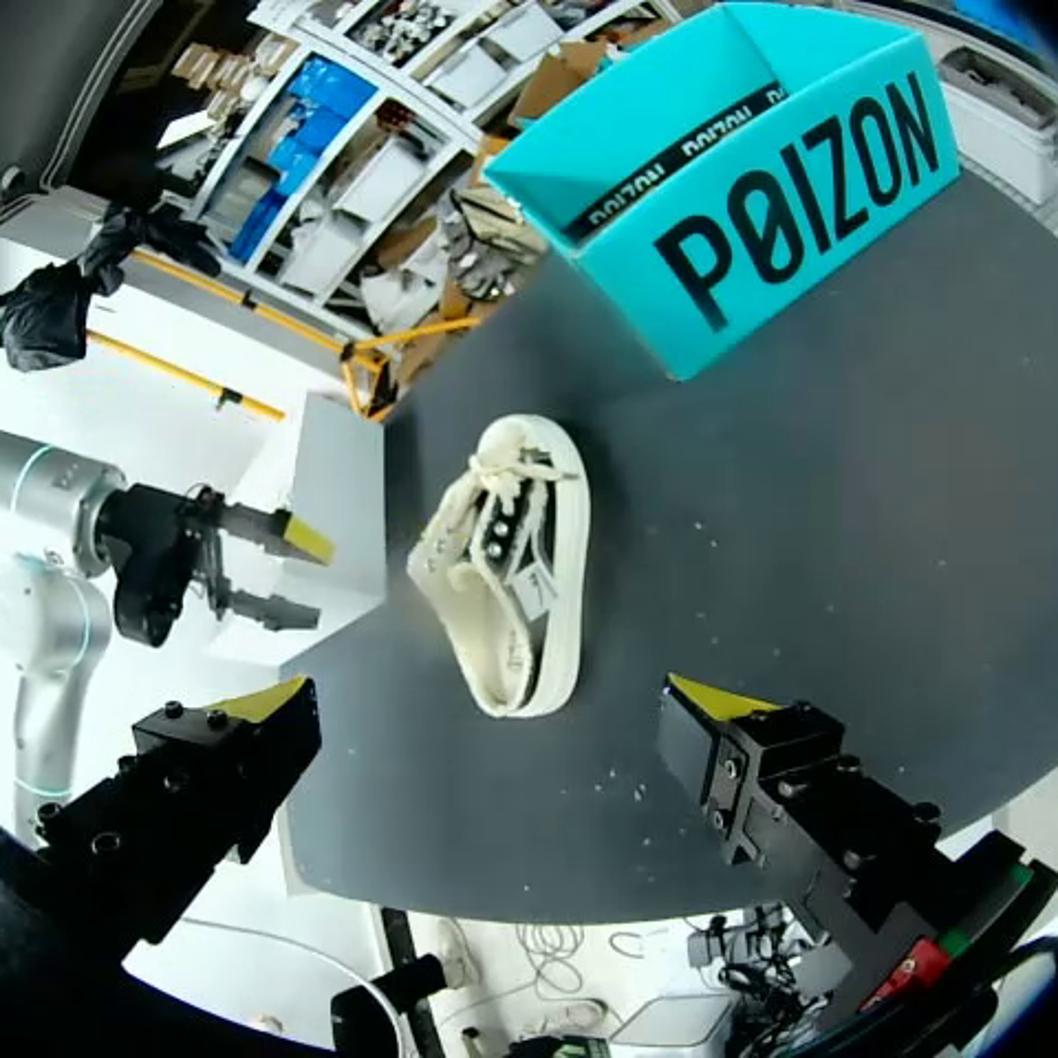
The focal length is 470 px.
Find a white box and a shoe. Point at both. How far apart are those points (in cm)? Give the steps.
White box: pixel (373, 192), depth ≈ 164.1 cm
Shoe: pixel (497, 563), depth ≈ 32.0 cm
Difference in the image plane ≈ 159.2 cm
Depth difference = 164.1 − 32.0 = 132.1 cm
Straight-line distance = √(difference in the image plane² + depth difference²) = √(159.2² + 132.1²) = 206.9 cm
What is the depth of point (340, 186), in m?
1.669
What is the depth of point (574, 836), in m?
0.294
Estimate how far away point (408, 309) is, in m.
2.366
